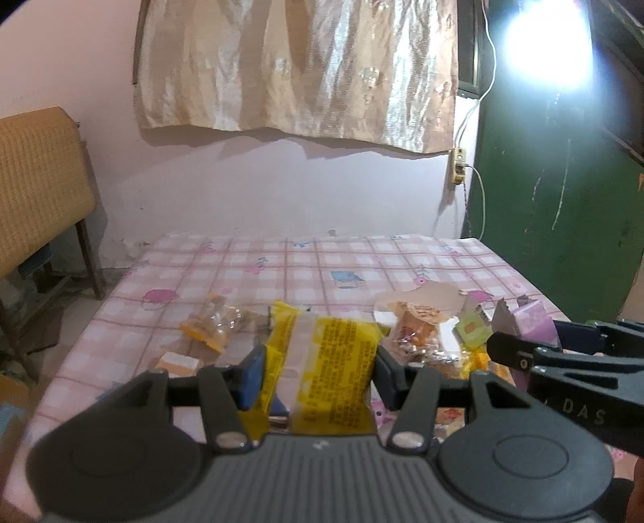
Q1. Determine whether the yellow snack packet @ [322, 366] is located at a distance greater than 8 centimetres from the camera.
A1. yes

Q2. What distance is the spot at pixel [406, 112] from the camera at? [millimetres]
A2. 987 millimetres

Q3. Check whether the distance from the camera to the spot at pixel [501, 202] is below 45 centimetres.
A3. no

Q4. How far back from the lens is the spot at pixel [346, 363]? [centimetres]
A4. 13.0 centimetres

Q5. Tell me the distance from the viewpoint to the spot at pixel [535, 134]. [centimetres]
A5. 72.3 centimetres

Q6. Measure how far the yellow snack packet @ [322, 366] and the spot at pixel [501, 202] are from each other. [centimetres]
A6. 113.7 centimetres

